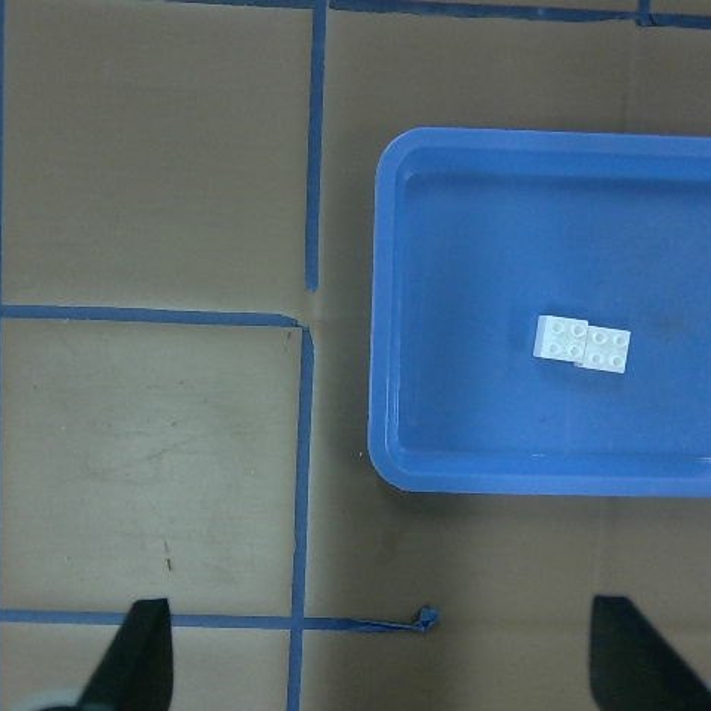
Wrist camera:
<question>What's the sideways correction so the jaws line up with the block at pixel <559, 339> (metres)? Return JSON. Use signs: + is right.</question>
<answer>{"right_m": 0.157}</answer>
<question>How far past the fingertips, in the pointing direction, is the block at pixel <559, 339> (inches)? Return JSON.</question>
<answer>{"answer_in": 14.4}</answer>
